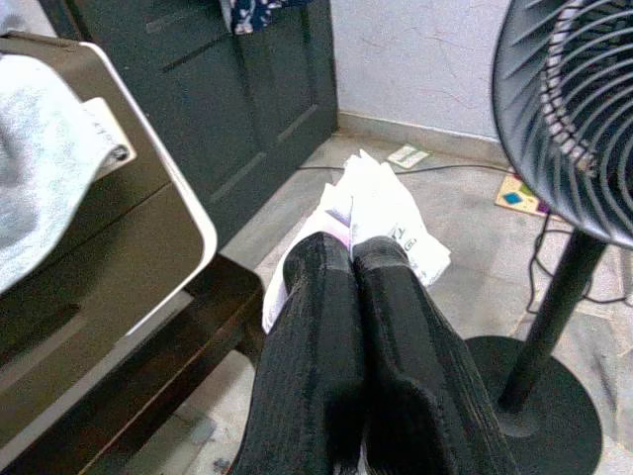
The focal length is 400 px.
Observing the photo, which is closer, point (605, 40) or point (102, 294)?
point (605, 40)

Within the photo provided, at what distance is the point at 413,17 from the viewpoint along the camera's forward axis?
1.106 meters

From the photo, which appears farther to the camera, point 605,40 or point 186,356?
point 186,356

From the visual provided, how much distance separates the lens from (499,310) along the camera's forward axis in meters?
0.868

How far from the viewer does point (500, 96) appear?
29.1 cm

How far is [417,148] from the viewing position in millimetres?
1307

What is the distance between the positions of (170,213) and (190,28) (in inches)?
26.26

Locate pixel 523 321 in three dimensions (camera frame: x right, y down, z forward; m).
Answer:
(0.438, 0.178, 0.845)

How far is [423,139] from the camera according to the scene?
129.0 centimetres

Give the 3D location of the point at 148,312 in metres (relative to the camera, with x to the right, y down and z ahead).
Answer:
(-0.138, 0.064, 0.337)

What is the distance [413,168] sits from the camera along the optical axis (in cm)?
124.4

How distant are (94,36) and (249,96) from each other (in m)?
0.410

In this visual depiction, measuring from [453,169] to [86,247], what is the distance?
3.631 ft

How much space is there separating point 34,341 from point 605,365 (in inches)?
35.44

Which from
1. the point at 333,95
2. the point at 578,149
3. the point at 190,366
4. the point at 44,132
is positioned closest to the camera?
the point at 44,132

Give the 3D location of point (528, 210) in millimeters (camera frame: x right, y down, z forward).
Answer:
(557, -66, 1049)

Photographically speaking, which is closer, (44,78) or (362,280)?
(362,280)

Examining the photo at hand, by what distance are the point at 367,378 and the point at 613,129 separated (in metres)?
0.293

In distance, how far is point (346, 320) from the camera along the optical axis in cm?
6.4

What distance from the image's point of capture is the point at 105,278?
30.2 centimetres

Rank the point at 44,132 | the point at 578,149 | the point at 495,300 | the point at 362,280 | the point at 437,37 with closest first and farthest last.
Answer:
1. the point at 362,280
2. the point at 44,132
3. the point at 578,149
4. the point at 495,300
5. the point at 437,37

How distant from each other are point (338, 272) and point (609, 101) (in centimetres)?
28.0

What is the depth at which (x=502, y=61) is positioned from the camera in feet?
0.915
